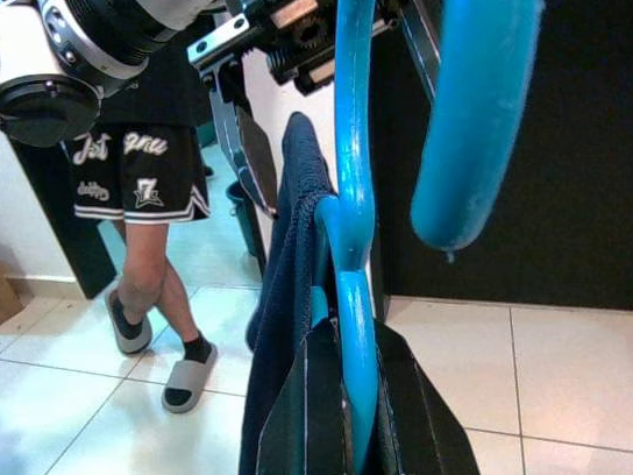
Where along the depth axis is the fabric near (137,175), counting from the camera? Use cm. Number only.

95.2

Tell me the width of the fabric near (137,175) in the real world. Use cm. Number only.

27.1

